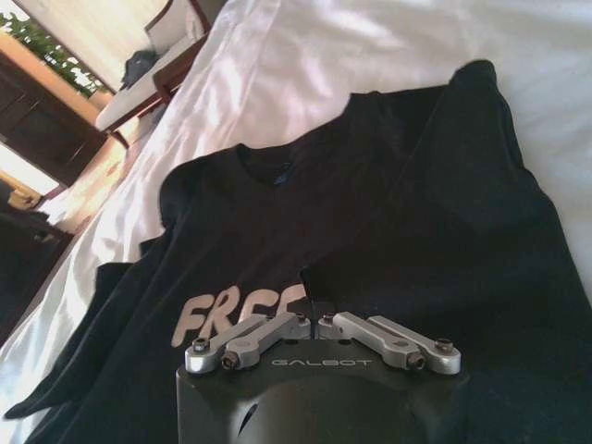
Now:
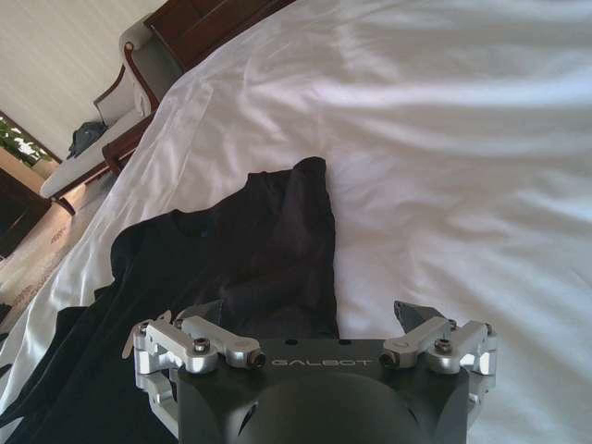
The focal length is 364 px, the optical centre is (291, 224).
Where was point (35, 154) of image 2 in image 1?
[91, 85]
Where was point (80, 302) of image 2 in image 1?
[125, 256]
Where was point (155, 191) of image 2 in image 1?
[213, 120]
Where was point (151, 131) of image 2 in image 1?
[205, 52]
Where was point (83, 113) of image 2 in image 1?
[135, 41]
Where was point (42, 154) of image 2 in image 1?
[97, 85]
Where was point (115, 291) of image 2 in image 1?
[164, 248]
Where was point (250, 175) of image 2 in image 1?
[353, 96]
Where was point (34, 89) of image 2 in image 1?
[86, 14]
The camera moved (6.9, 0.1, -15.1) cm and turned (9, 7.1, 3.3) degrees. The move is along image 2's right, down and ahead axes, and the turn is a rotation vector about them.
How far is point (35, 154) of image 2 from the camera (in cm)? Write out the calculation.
Same point in image 1: (91, 85)
Lens distortion: small
With the camera's turn undone = (91, 85) rotated by (-9, -7.1, -3.3) degrees = (32, 152)
Disparity in x = 32 - 35 = -3 px, too small to triangulate
Estimated depth: about 454.0 cm
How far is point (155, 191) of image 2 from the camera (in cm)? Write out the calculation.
Same point in image 1: (213, 120)
Lens distortion: small
With the camera's turn undone = (213, 120) rotated by (-9, -7.1, -3.3) degrees = (163, 183)
Disparity in x = 163 - 155 = 8 px, too small to triangulate
Estimated depth: about 77.0 cm
